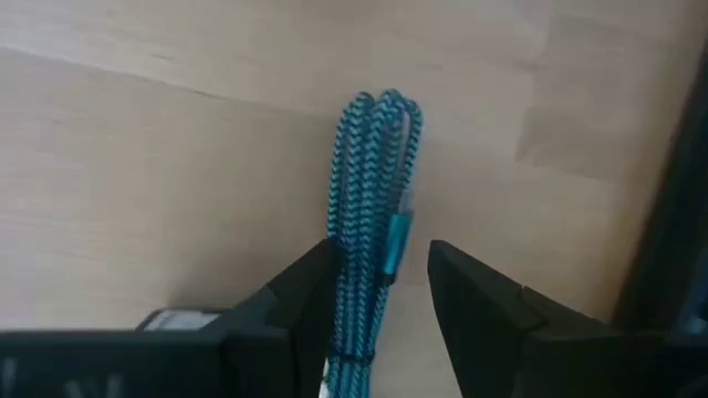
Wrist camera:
How distant is the spot at x=371, y=67 from the spot at x=322, y=76?
(A) 0.6 in
(B) 1.2 in
(A) 0.6 in
So how far away from us is the spot at x=318, y=17 in this picture?
(A) 2.5 in
(B) 4.0 in
(C) 0.9 in
(D) 1.5 in
(B) 4.0 in
How far does the spot at x=322, y=76 lie from the point of view of this shot?
(A) 4.1 in
(B) 14.8 in
(C) 7.8 in
(D) 2.2 in
(A) 4.1 in
How far back from the lens is the spot at x=597, y=31?
(A) 4.1 in
(B) 8.8 in
(A) 4.1 in
how far apart the spot at x=597, y=31 and the spot at x=573, y=136
(A) 1.2 in
(B) 0.6 in
(A) 1.2 in
the spot at x=573, y=136 further than 2 in from cam
(A) Yes
(B) No
(A) Yes
